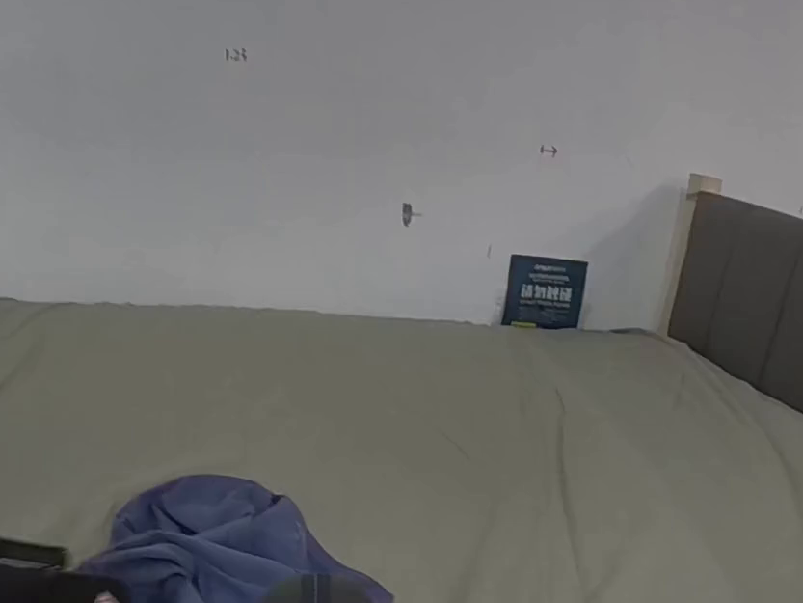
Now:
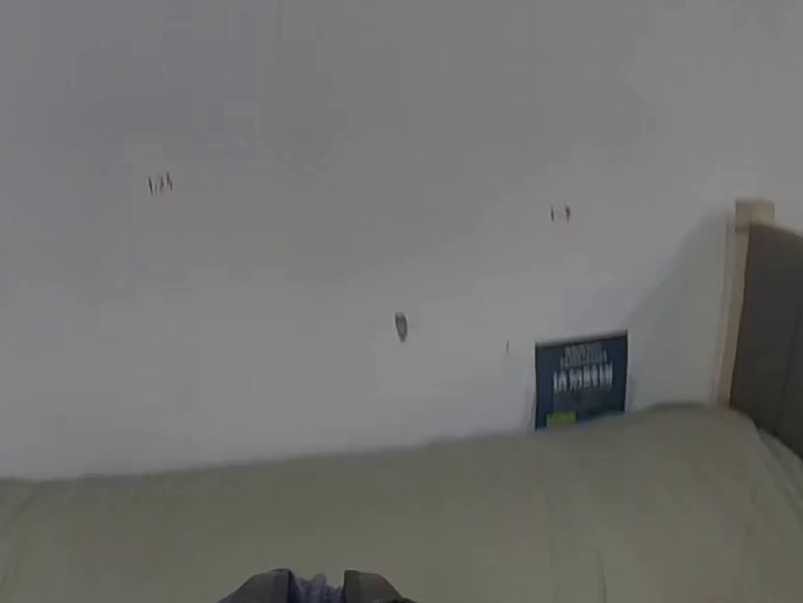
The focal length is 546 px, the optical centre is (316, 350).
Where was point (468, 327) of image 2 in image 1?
[460, 226]
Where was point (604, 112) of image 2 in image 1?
[596, 82]
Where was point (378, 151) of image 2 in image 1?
[416, 69]
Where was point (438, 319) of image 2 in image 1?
[437, 214]
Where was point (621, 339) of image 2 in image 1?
[582, 267]
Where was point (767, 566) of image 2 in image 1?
[692, 416]
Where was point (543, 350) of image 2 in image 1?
[517, 261]
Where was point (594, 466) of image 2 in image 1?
[550, 345]
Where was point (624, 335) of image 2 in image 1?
[585, 264]
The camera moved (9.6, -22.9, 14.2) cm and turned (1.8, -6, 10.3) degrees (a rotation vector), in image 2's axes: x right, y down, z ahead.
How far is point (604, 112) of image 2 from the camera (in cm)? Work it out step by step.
Match in image 1: (596, 82)
Lens distortion: too large to triangulate
Estimated depth ≈ 71.8 cm
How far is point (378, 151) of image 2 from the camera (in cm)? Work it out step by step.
Match in image 1: (416, 69)
Lens distortion: too large to triangulate
Estimated depth ≈ 76.6 cm
